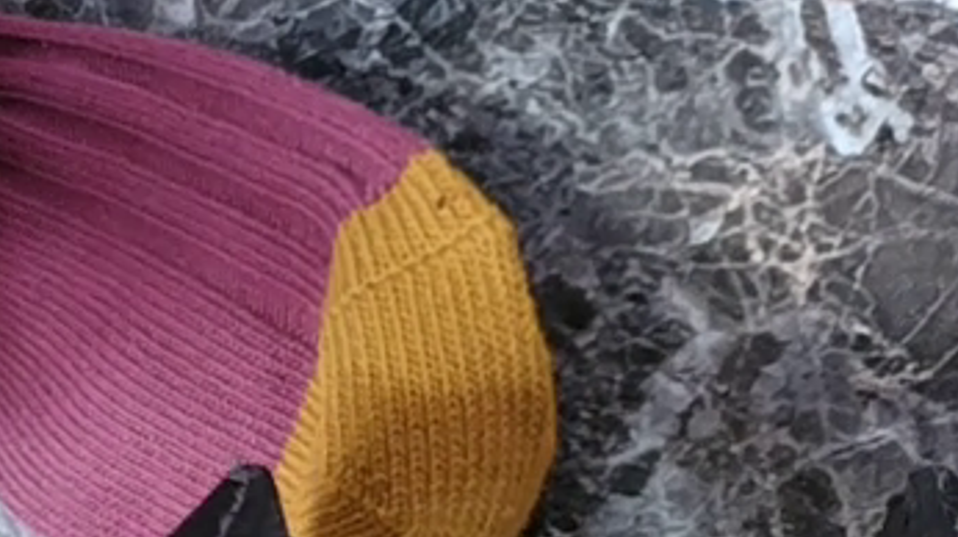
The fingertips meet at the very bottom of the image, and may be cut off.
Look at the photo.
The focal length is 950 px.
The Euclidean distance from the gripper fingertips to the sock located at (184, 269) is 0.069 m.
